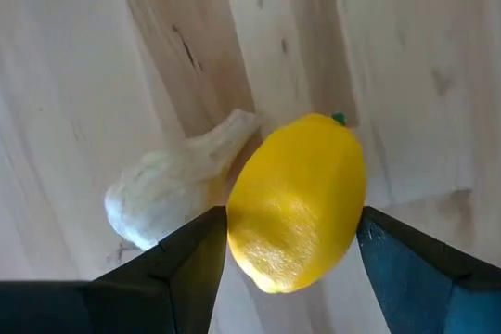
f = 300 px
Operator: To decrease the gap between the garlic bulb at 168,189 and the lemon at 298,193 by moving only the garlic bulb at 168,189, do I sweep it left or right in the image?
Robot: right
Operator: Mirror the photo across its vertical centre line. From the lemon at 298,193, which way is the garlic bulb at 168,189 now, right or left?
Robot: right
